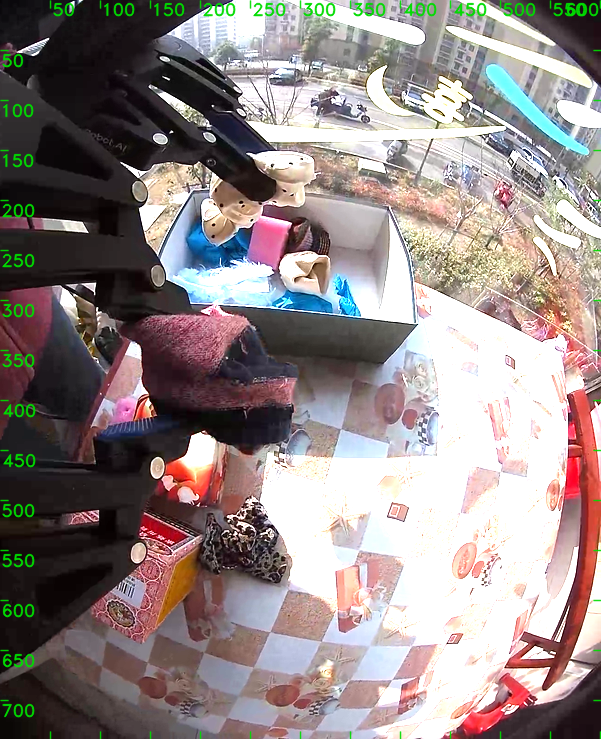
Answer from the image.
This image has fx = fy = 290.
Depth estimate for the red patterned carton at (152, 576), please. 0.129 m.
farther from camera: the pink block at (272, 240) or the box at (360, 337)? The pink block.
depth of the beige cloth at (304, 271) 0.331 m.
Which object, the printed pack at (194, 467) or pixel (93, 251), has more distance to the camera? The printed pack at (194, 467).
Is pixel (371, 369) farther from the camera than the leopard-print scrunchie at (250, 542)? Yes.
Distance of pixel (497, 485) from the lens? 0.295 m.
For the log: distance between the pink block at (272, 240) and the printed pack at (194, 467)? 0.290 m.
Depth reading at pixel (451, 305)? 0.399 m.
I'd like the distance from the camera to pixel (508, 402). 0.341 m.
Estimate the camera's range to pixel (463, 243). 1.600 m.
